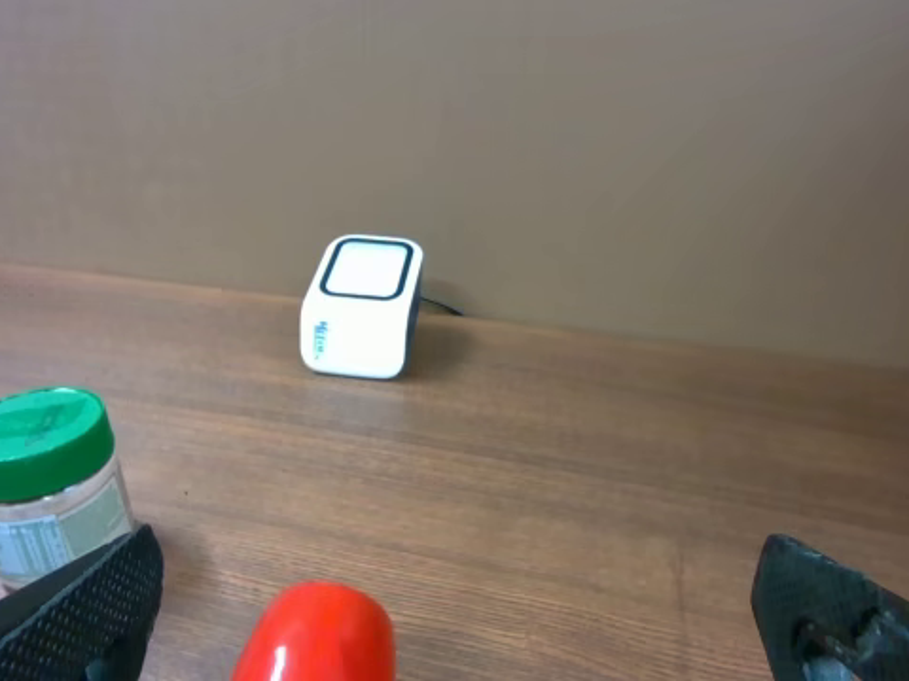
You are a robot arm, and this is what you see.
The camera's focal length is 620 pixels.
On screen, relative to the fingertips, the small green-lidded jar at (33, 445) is higher.
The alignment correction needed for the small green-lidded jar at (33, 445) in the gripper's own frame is 7.5in to the left and 3.4in down.
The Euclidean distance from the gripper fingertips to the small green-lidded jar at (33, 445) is 10.3in.
